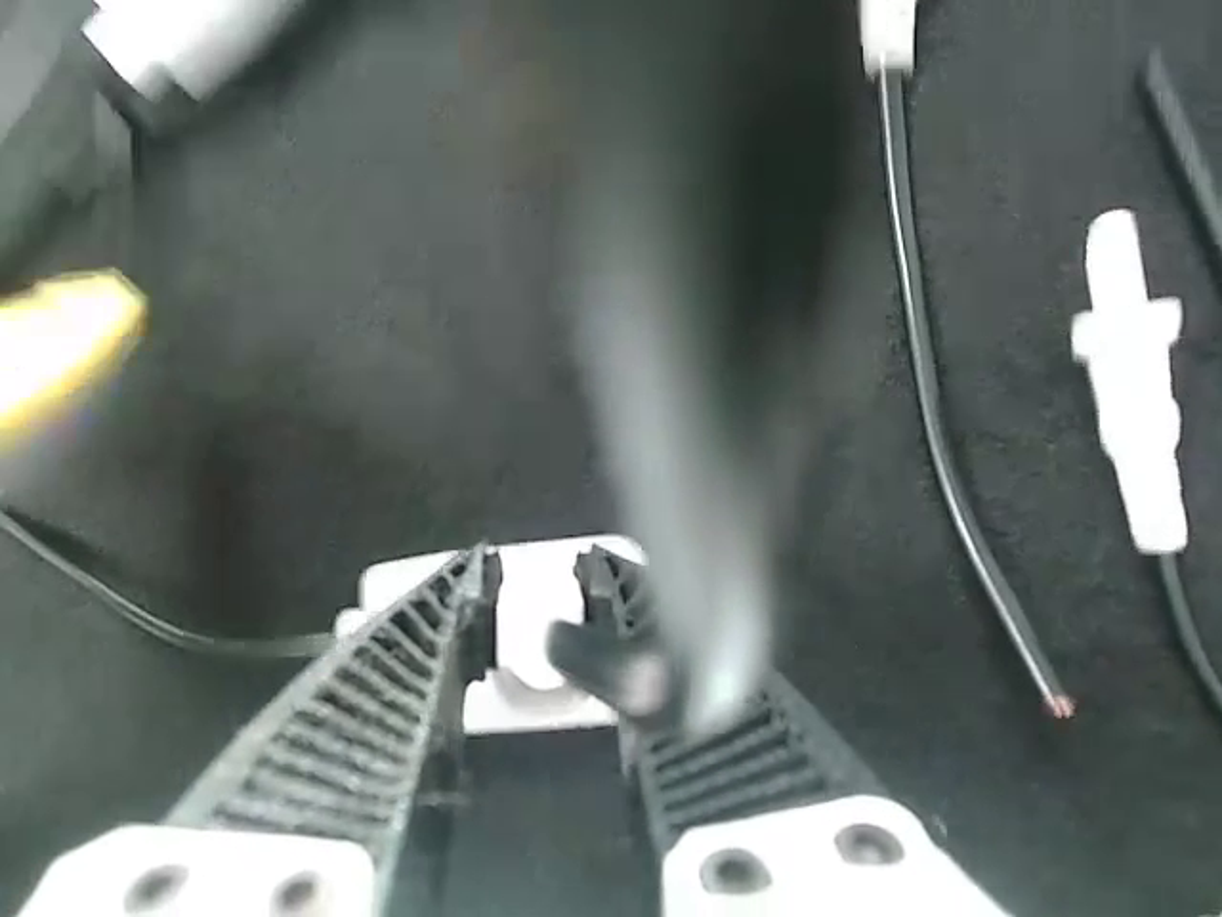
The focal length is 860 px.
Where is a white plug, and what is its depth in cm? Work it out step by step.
Position in the image: (1127, 335)
Edge pixels: (1123, 210), (1132, 533)
Apparent span = sqrt((1132 - 1123)^2 + (533 - 210)^2) = 323 px
True span: about 5.8 cm
Depth = focal length * true span / apparent span = 860 * 5.8 / 323 = 15.4 cm
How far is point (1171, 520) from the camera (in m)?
0.144
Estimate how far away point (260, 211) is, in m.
0.200
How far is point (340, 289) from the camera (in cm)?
19.2
